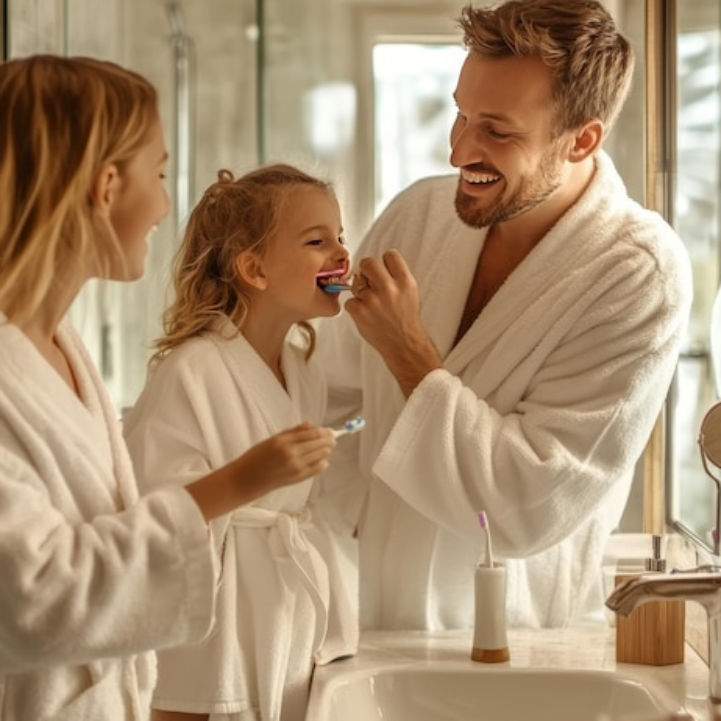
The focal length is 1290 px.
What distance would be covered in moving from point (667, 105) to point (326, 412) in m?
0.74

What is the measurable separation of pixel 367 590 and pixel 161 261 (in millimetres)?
1388

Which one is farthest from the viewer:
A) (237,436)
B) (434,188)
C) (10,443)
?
(434,188)

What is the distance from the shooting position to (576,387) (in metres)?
1.61

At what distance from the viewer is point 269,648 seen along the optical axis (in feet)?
4.93

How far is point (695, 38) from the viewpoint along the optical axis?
2030 mm

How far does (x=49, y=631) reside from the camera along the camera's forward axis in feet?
3.61

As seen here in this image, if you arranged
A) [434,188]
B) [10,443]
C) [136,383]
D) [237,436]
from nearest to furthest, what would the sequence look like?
[10,443], [237,436], [434,188], [136,383]

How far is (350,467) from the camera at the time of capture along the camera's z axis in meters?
1.82

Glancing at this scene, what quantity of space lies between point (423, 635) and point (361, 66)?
5.80 feet

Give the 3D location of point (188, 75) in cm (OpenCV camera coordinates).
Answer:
(-42, -69, 313)

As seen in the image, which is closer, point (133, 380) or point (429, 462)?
point (429, 462)

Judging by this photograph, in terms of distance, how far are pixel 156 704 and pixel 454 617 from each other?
448 millimetres

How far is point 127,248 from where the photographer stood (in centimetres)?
127

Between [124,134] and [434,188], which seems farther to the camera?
[434,188]

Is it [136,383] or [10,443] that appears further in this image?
[136,383]

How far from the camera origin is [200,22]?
3132 mm

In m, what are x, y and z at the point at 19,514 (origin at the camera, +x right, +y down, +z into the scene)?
(-0.29, 0.13, 1.09)

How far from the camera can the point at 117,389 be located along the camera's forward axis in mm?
2740

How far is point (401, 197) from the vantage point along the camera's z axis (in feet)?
6.34

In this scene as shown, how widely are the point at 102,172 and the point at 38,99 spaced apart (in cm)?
9

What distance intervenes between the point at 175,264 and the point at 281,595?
1.52 feet

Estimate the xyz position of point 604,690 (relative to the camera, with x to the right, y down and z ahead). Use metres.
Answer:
(0.29, 0.39, 1.52)
